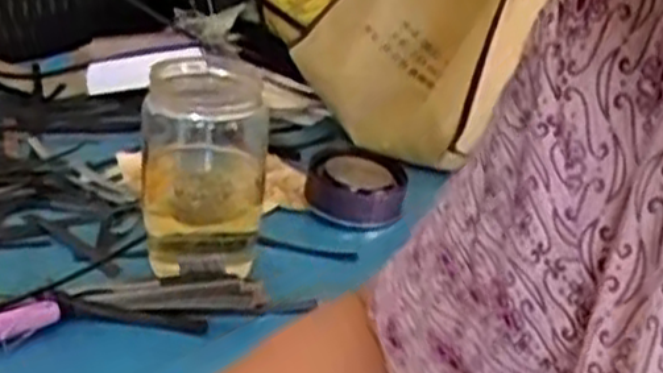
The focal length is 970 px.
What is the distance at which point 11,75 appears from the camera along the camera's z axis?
1026mm

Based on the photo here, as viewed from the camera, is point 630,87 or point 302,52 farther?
point 302,52

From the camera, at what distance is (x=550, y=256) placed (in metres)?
0.263

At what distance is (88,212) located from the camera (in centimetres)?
73.3

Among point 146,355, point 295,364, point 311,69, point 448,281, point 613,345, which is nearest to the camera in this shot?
point 613,345

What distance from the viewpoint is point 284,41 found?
3.928 feet

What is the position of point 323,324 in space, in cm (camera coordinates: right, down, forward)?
(-0.3, 5.8, 41.0)

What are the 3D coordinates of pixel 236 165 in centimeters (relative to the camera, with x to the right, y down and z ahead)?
(-6.0, -1.3, 61.0)

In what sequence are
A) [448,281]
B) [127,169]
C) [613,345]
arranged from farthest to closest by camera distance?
[127,169] → [448,281] → [613,345]

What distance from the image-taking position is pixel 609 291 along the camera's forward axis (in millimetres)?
242

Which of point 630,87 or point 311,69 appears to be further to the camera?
point 311,69

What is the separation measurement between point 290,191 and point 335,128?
189mm

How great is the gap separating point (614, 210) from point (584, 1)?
5.4 centimetres

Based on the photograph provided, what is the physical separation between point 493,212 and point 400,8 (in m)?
0.665

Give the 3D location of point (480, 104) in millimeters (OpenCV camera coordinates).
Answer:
(129, -71, 851)

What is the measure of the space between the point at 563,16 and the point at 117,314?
1.317 ft

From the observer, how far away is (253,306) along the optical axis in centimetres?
59.7

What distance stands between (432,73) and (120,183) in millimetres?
339

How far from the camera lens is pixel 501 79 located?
849mm

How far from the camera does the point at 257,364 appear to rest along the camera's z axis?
386mm

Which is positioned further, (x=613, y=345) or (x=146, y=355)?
(x=146, y=355)

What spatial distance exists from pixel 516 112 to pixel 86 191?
0.550 m

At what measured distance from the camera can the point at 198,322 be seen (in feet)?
1.926
